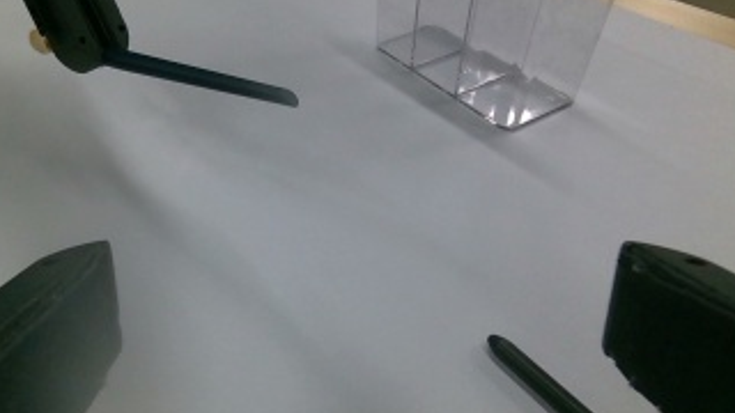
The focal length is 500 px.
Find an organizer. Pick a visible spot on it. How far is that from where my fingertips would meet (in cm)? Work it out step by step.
Where the fingertips would meet: at (353, 253), depth ≈ 11.2 cm
Organizer: at (492, 12), depth ≈ 24.7 cm
Ahead = object depth − fingertip depth = 24.7 − 11.2 = 13.5 cm
Right of the fingertips ≈ 8.0 cm
Down from the fingertips ≈ -11.2 cm
Straight-line distance = √(ahead² + right² + down²) = √(13.5² + 8.0² + (-11.2)²) = 19.3 cm
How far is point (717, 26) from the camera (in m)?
0.394
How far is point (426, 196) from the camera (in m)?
0.242
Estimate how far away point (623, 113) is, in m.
0.281
